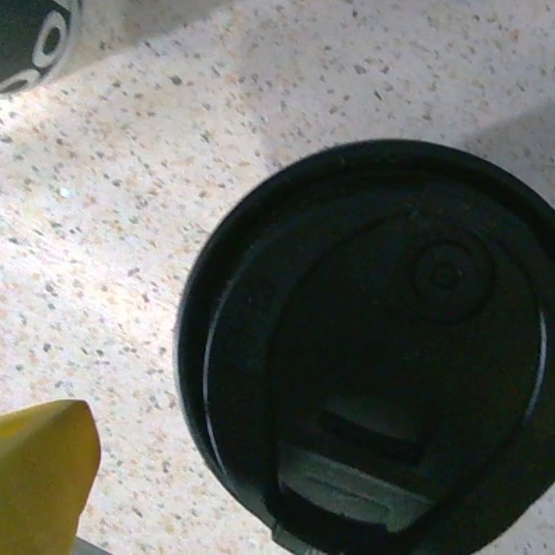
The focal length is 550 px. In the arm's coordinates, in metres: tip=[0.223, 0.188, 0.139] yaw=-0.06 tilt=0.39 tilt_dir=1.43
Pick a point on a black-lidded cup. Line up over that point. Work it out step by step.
Black-lidded cup: pixel (390, 346)
Going straight down, the gripper lands at: (357, 380)
Error right in the picture ≈ 0.008 m
Error up in the picture ≈ 0.007 m
Picture right, in the arm's axes = (cos(yaw), sin(yaw)) = (cos(-0.06), sin(-0.06)) = (0.998, -0.060)
Picture up, in the arm's axes = (-sin(yaw), cos(yaw)) = (0.060, 0.998)
Move = error right · picture right + error up · picture up = 0.008 · (0.998, -0.060) + 0.007 · (0.060, 0.998) = (0.008, 0.007) m
New position = tip + move = (0.223, 0.188) + (0.008, 0.007) = (0.231, 0.195) m
Distance to move = √(0.008² + 0.007²) = 0.011 m
Lined up before moving (within 0.02 m)? 0.011 < 0.02, so yes
